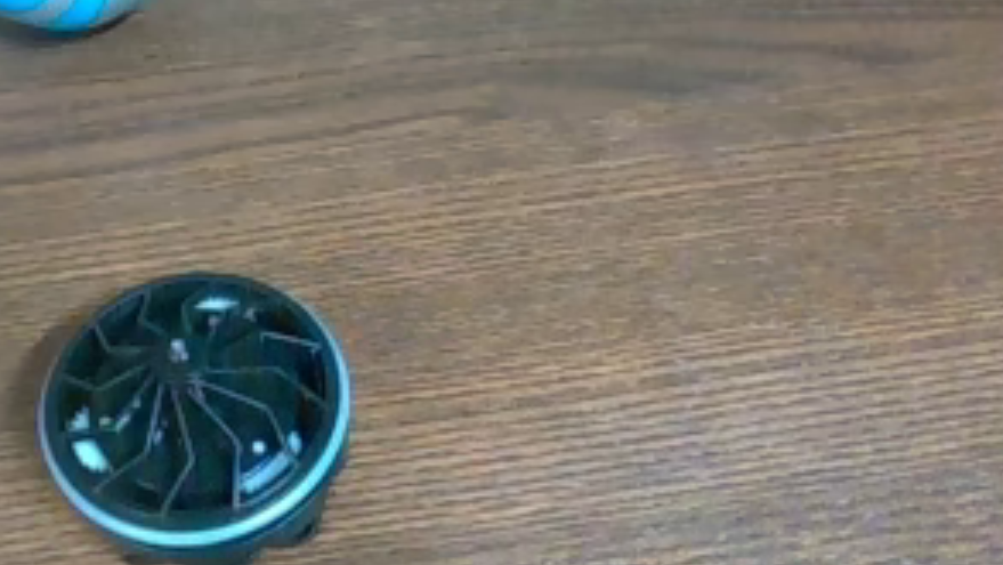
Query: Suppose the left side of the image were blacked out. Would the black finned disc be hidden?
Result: yes
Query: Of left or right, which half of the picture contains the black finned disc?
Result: left
